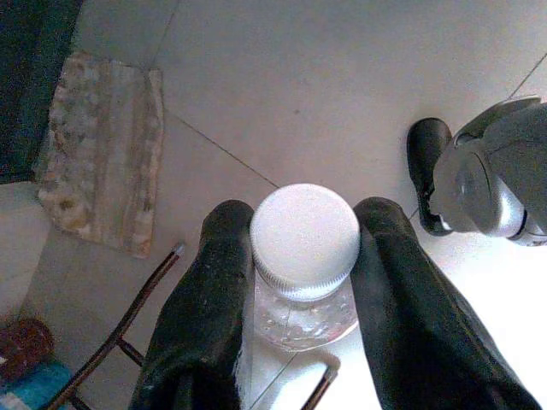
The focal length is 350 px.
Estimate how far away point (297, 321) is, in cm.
10.7
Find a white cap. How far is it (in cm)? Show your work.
Pixel: (304, 228)
Edges: (297, 185), (316, 299)
Apparent size = √((316 - 297)² + (299 - 185)²) = 116 px
True size ≈ 2.9 cm
Depth = focal length · true size / apparent size = 350 · 2.9 / 116 = 8.8 cm
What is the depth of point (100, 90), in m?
0.727
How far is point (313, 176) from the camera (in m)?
0.649
